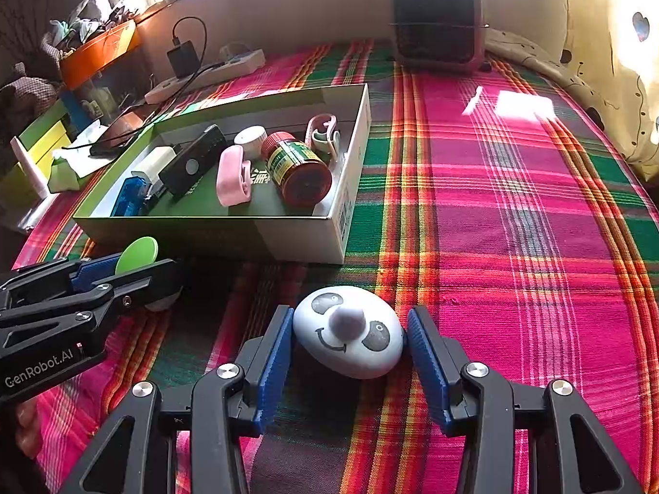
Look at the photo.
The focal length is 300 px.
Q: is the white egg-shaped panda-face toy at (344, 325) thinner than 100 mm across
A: Yes.
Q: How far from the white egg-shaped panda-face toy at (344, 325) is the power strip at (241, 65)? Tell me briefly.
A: Just about 473 mm.
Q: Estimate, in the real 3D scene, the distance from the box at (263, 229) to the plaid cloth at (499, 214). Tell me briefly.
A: approx 132 mm
